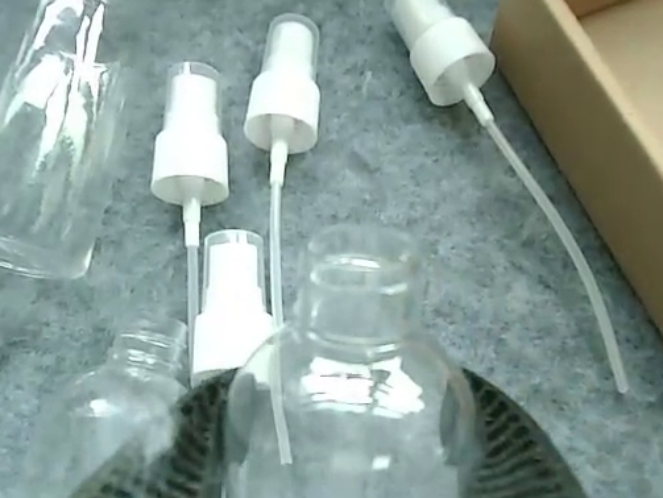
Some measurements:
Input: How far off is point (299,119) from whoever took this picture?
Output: 0.181 m
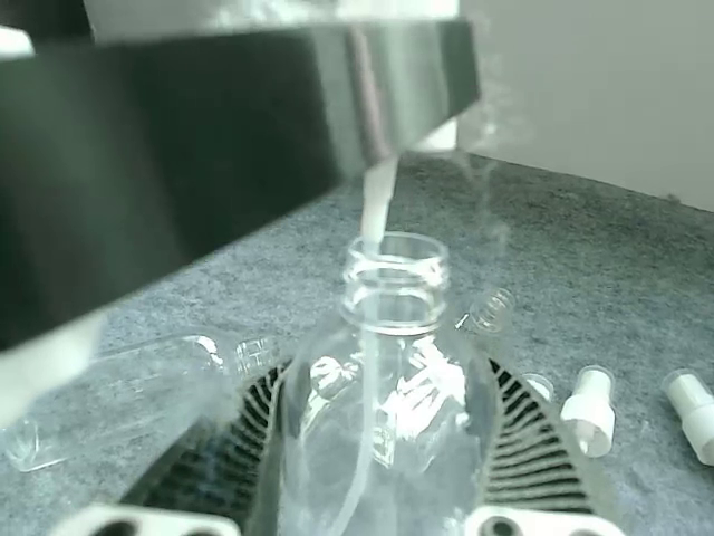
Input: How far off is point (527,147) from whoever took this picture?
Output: 0.451 m
